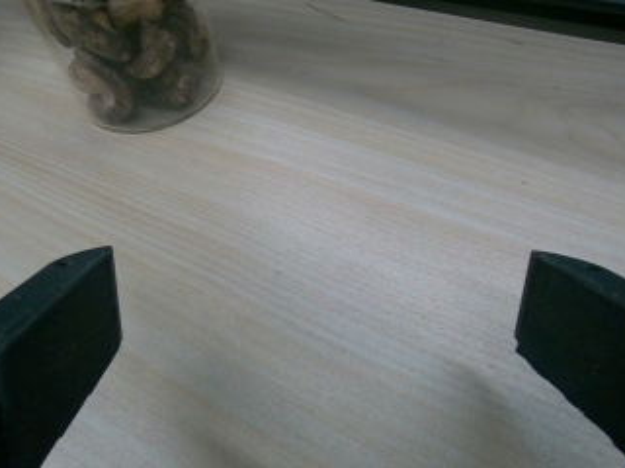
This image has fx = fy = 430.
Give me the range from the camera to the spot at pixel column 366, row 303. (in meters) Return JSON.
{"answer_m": 0.123}
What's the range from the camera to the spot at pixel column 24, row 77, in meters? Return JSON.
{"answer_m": 0.201}
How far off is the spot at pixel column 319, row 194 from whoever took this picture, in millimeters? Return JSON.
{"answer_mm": 148}
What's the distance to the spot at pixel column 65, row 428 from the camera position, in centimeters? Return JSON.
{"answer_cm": 6.4}
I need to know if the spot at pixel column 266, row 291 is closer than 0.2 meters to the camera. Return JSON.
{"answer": true}
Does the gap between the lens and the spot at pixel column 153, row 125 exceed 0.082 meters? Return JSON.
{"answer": true}
